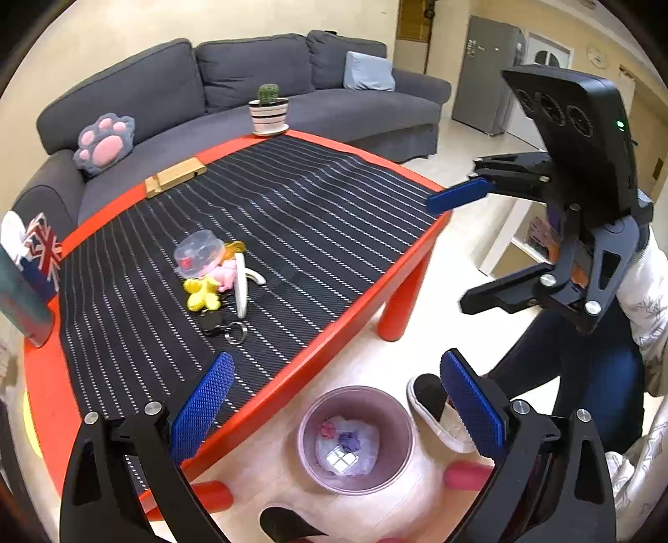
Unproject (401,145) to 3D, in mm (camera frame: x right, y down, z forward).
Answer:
(382, -809, 1330)

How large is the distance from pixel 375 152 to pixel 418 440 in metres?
1.270

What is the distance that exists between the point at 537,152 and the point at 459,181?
4.990 feet

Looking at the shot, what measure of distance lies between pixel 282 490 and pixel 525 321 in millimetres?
984

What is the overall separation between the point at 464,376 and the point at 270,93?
0.629m

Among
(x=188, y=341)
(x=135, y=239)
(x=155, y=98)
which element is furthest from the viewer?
(x=155, y=98)

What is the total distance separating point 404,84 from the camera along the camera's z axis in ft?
4.512

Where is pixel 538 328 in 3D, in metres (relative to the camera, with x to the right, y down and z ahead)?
(0.327, 0.074, 0.317)

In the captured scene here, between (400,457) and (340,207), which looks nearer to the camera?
(340,207)

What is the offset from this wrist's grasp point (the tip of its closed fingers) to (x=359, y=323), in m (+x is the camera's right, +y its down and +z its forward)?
(0.023, 0.005, 0.125)

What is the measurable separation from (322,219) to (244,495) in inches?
25.40

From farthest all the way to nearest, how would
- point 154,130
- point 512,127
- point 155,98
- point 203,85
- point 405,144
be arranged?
point 512,127 > point 405,144 > point 203,85 > point 154,130 > point 155,98

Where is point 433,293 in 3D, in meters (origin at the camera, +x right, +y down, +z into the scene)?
(0.338, 0.038, 0.853)

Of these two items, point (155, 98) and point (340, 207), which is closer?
point (340, 207)

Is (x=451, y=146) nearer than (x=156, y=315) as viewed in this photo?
No

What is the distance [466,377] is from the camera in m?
0.085

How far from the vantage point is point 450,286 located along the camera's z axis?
0.877 metres

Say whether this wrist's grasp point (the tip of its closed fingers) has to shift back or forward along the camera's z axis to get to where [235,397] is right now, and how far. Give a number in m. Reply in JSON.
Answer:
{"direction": "forward", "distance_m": 0.048}

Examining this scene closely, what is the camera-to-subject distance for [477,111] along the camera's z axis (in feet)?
7.786

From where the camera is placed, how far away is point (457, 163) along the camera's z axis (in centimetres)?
161.3

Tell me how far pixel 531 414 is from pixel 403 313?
587 millimetres

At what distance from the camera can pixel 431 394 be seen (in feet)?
1.908

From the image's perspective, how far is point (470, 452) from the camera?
0.514 m

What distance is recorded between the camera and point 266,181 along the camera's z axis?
383 mm

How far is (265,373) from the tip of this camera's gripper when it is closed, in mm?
94

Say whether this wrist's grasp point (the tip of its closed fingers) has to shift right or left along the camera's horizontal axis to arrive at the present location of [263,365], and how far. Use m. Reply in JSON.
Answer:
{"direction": "left", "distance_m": 0.060}

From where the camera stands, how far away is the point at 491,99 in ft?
7.024
